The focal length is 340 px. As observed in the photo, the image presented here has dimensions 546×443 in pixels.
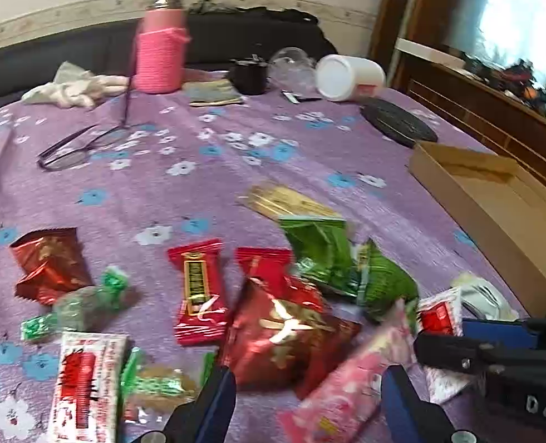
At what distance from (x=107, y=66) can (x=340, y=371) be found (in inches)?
57.76

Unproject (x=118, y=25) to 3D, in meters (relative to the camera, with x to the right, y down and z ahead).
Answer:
(-0.675, -0.877, 1.203)

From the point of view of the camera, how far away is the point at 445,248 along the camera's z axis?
10.22 inches

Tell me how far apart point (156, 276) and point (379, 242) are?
0.544 feet

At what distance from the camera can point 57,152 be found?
0.334 metres

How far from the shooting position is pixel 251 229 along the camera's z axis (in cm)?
25.3

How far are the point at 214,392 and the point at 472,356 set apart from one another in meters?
0.118

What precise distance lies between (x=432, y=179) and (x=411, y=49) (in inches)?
49.06

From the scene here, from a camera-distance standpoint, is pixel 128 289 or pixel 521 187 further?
pixel 521 187

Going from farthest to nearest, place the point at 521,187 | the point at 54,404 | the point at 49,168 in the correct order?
1. the point at 521,187
2. the point at 49,168
3. the point at 54,404

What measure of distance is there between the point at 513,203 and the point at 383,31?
1.504 meters

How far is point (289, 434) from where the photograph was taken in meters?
0.132

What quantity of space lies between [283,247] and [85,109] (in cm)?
42.5

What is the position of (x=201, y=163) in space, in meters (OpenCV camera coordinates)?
(-0.069, -0.057, 0.325)

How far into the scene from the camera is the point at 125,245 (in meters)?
0.225

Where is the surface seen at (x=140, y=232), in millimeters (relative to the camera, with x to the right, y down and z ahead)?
(-97, 5, 237)

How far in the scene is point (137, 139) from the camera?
1.214ft

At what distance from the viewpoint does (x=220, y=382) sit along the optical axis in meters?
0.099

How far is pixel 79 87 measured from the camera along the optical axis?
464 mm

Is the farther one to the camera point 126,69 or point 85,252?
point 126,69

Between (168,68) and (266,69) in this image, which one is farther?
(266,69)

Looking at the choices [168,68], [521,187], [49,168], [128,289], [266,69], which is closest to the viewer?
[128,289]

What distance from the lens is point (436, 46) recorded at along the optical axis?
1.363 metres
